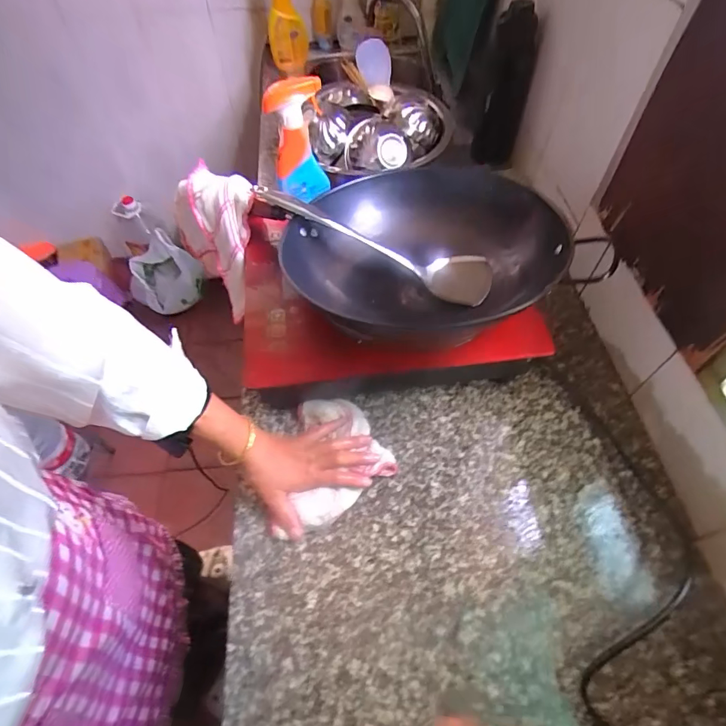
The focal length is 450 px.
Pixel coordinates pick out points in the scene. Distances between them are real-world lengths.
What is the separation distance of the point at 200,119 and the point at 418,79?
2.442 feet

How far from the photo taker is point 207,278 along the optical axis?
1639 millimetres

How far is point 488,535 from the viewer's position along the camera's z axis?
0.545 metres

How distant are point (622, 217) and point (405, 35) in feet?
3.012

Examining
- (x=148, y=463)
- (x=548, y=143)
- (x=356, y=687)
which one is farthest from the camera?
(x=148, y=463)

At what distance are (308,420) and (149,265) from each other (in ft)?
4.246

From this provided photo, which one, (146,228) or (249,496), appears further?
(146,228)

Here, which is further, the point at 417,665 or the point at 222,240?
the point at 222,240

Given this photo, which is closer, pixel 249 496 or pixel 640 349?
pixel 249 496

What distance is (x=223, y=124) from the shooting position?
148.0cm

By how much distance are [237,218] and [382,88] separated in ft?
1.599

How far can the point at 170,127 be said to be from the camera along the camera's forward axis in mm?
1559

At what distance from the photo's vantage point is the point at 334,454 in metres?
0.566

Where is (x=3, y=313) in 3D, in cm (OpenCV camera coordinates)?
(-23.7, -3.3, 29.4)

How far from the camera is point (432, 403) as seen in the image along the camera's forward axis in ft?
2.121

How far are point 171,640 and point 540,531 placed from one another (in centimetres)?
57.7

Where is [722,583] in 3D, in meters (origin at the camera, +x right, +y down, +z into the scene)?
(0.414, 0.254, 0.514)

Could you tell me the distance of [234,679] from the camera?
46.6cm

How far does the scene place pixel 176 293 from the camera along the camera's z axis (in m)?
1.667

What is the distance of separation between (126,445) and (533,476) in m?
1.217

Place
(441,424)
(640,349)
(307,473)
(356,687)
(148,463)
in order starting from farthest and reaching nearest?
(148,463) → (640,349) → (441,424) → (307,473) → (356,687)

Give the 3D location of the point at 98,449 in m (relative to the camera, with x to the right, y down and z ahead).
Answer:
(-0.790, 0.259, 1.334)

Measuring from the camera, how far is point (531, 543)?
0.539m
